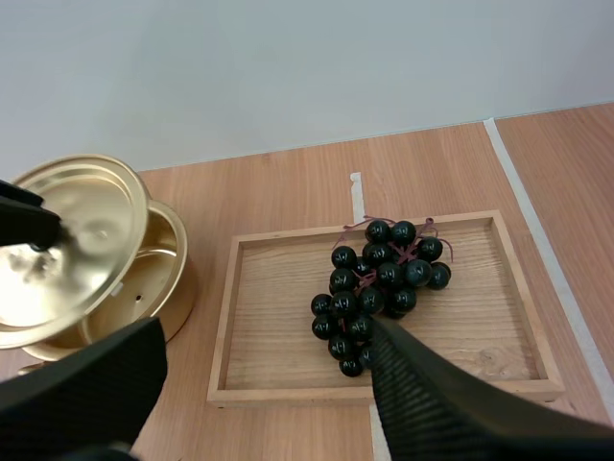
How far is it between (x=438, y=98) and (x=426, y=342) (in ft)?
0.896

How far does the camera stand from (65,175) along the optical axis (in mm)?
323

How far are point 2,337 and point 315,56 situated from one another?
0.356 metres

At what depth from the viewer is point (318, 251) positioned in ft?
1.222

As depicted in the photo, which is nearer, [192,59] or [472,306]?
[472,306]

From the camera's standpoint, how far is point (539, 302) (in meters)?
0.309

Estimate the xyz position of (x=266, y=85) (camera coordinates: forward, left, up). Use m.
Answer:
(0.406, 0.047, 0.162)

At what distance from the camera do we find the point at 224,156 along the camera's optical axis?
1.616 ft

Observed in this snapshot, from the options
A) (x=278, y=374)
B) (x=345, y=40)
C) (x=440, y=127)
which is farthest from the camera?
(x=440, y=127)

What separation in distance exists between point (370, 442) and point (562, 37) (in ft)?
1.349

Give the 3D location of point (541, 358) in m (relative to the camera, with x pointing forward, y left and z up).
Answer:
(0.264, -0.166, -0.089)

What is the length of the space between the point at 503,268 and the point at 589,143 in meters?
0.194

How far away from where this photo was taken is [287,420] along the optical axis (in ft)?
0.970

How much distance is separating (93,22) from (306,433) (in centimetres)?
41.4

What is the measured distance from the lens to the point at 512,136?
42.0cm

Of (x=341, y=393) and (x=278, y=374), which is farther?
(x=278, y=374)

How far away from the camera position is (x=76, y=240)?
0.288 meters

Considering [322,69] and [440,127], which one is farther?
[440,127]

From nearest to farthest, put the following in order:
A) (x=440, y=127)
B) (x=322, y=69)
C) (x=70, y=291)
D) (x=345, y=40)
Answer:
(x=70, y=291), (x=345, y=40), (x=322, y=69), (x=440, y=127)

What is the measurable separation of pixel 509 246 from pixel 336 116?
9.41 inches

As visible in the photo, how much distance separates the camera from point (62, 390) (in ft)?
0.235

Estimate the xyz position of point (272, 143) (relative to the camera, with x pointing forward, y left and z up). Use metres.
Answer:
(0.475, 0.047, 0.116)

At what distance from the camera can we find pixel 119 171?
31.3 cm
